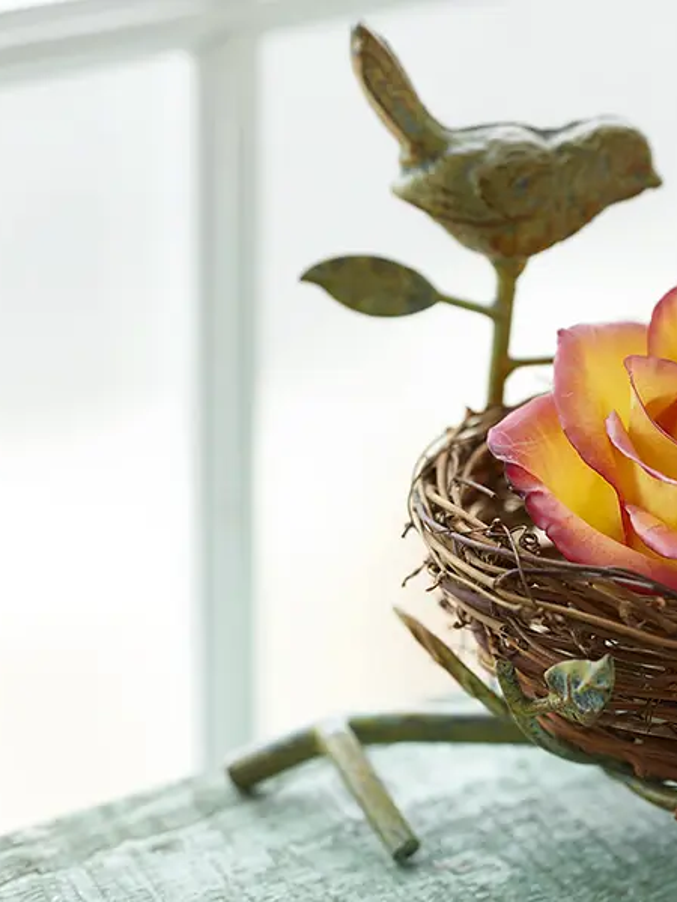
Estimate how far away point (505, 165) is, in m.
0.76
